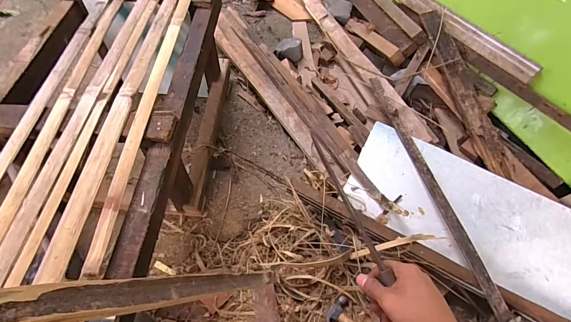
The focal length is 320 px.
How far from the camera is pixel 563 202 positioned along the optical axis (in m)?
0.859

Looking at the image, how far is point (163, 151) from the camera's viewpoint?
605 millimetres

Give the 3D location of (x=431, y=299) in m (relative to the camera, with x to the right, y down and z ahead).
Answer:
(0.167, 0.158, 0.364)

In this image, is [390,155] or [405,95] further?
[405,95]

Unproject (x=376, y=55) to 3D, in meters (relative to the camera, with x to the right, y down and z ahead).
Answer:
(0.325, -0.378, 1.144)

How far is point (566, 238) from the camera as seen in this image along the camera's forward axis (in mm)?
794

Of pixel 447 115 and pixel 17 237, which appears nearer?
pixel 17 237

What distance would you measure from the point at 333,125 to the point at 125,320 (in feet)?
2.446

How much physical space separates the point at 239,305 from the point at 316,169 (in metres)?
0.428

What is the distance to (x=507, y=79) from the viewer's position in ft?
3.088

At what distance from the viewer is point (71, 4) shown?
854 millimetres

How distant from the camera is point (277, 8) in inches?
54.85

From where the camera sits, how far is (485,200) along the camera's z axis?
0.853 m

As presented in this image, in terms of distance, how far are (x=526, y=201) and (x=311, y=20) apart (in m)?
1.003

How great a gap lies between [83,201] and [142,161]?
11.9cm

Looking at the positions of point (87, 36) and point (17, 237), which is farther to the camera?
point (87, 36)

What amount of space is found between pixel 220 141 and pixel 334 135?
1.190ft

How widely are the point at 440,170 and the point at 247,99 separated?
65.5cm

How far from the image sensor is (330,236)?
82.2 centimetres

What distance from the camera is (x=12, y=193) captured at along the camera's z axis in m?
0.523

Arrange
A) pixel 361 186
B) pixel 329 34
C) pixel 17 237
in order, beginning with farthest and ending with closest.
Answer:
pixel 329 34
pixel 361 186
pixel 17 237

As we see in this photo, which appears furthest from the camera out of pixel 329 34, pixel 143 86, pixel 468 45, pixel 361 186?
pixel 329 34

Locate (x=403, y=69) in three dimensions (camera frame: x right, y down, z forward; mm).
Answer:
(393, -304, 1063)
